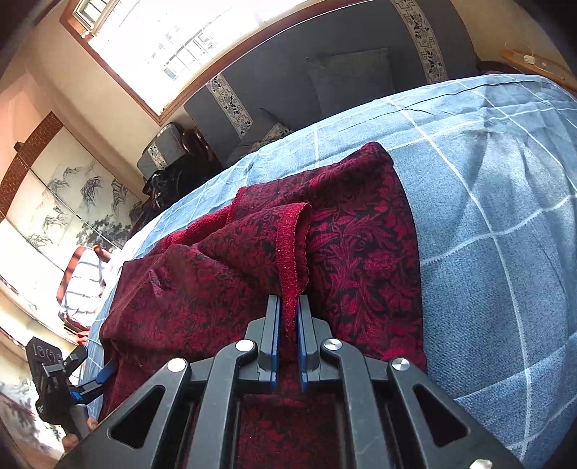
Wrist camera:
Tell me the distance from the camera to the red garment at pixel (360, 245). (Unit: cm) Roughly is fine. ~12 cm
how about the point at (134, 144), is it farther than 260 cm from the camera
True or false? False
Tell me how far into the scene the point at (388, 353) sits, measured from the camera. (Unit: cm) Roughly is fine. ~9 cm
How far from the camera would you say the point at (338, 106) is, in cm? Roughly is fine. ~81 cm
